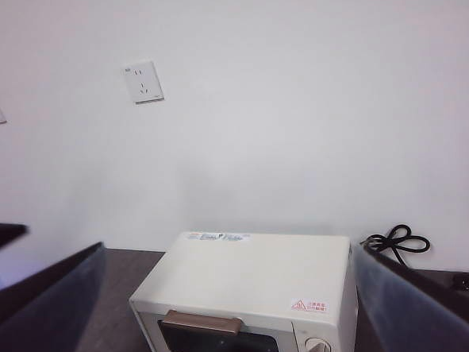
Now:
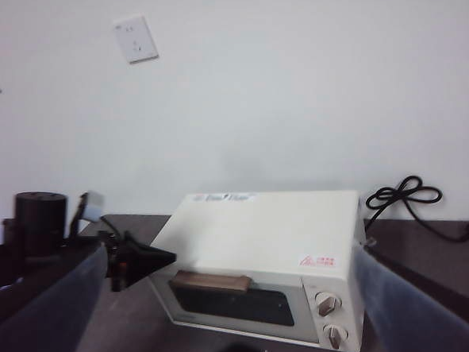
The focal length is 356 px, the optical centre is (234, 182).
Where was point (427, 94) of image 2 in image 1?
[415, 149]
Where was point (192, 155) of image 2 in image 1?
[188, 193]
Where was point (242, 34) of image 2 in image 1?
[243, 84]
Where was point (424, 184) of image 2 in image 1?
[412, 234]
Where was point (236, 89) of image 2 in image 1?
[235, 133]
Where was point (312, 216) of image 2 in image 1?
[304, 260]
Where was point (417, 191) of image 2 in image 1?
[406, 239]
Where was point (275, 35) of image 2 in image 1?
[274, 86]
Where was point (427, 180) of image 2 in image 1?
[415, 230]
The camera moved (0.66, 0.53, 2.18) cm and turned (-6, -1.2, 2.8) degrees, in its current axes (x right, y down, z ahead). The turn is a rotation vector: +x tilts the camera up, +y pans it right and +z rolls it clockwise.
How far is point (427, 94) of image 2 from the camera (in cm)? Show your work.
In image 1: (415, 149)
Lens distortion: small
With the camera's turn undone = (415, 149) rotated by (6, 1.2, -2.8) degrees = (425, 101)
Shift in y = 101 - 94 = 7 px, too small to triangulate
Depth ≈ 67.0 cm
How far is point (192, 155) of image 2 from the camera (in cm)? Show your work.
In image 1: (188, 193)
Lens distortion: small
With the camera's turn undone = (188, 193) rotated by (6, 1.2, -2.8) degrees = (195, 158)
Shift in x = 195 - 192 = 3 px, too small to triangulate
Depth ≈ 95.0 cm
